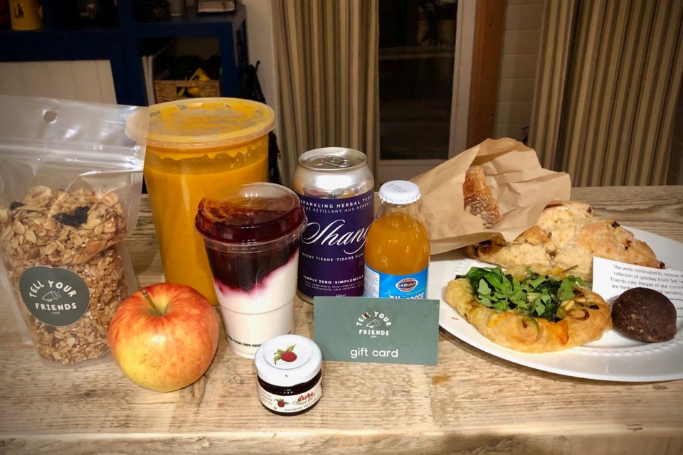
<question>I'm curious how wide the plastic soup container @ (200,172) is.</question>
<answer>9.9 cm.</answer>
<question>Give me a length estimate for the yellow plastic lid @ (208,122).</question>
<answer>10.3 cm.</answer>
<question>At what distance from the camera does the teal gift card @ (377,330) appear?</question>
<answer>66.9 cm.</answer>
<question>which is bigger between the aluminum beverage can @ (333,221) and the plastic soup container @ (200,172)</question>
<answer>The plastic soup container.</answer>
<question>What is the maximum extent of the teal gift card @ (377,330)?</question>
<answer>9.5 cm.</answer>
